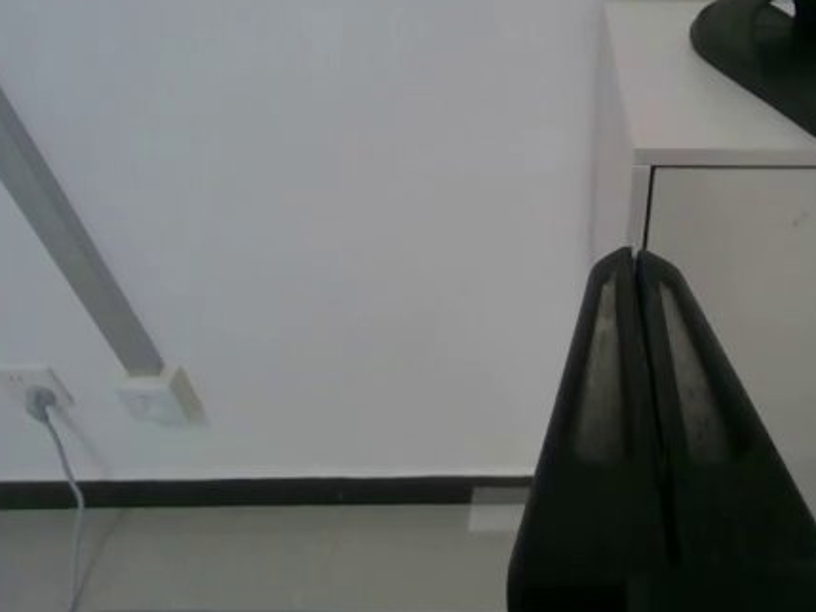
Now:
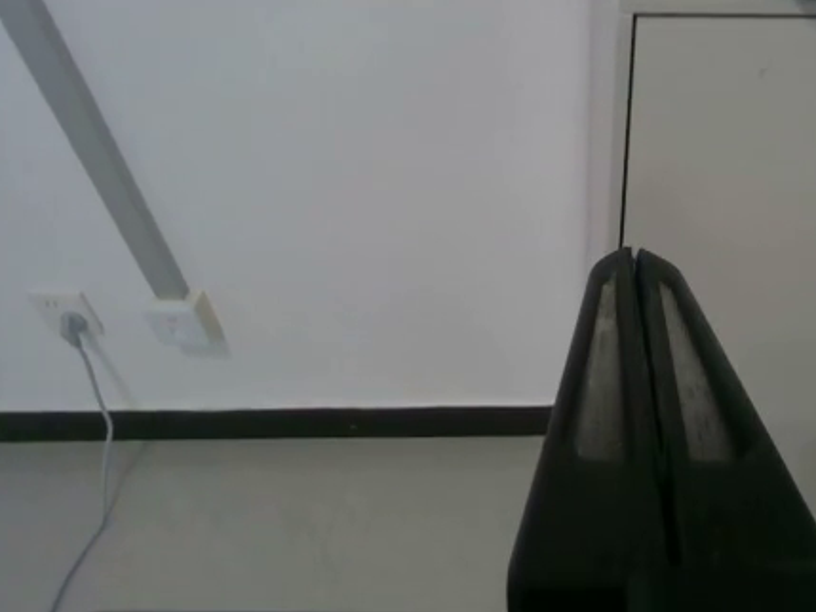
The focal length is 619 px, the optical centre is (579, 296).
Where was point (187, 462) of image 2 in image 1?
[164, 534]
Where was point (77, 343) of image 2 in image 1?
[43, 417]
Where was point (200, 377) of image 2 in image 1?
[177, 448]
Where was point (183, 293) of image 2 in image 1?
[158, 369]
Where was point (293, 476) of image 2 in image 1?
[276, 550]
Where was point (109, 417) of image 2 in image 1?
[77, 486]
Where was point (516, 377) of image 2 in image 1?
[506, 447]
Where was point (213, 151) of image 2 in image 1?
[186, 230]
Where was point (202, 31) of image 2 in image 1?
[171, 110]
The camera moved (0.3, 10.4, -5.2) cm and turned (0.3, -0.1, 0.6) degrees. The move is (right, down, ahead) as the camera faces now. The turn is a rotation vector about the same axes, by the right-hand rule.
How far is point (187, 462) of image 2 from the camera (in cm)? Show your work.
Same point in image 1: (164, 534)
Lens distortion: small
Without the rotation = (164, 534) rotated by (-0.3, 0.1, -0.6) degrees = (167, 542)
Parallax in y = 542 - 462 = 80 px
Pixels from centre = 542 - 296 = 246 px
Depth = (focal length * move down - pixels from centre * move ahead) / parallax = (619 * 10.4 - 246 * (-5.2)) / 80 = (6437.6 - (-1279.2)) / 80 = 7716.8 / 80 = 96.5 cm
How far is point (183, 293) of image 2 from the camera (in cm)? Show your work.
Same point in image 1: (158, 369)
Lens distortion: small
Without the rotation = (158, 369) rotated by (-0.3, 0.1, -0.6) degrees = (160, 377)
Parallax in y = 377 - 293 = 84 px
Pixels from centre = 377 - 296 = 81 px
Depth = (focal length * move down - pixels from centre * move ahead) / parallax = (619 * 10.4 - 81 * (-5.2)) / 84 = (6437.6 - (-421.2)) / 84 = 6858.8 / 84 = 81.7 cm
